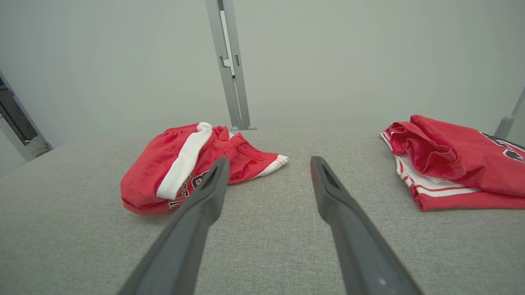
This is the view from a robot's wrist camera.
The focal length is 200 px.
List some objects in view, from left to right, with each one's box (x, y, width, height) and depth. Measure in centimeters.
red jersey: [121, 123, 167, 92], 23.5 cm
red jersey: [381, 115, 144, 95], 24.4 cm

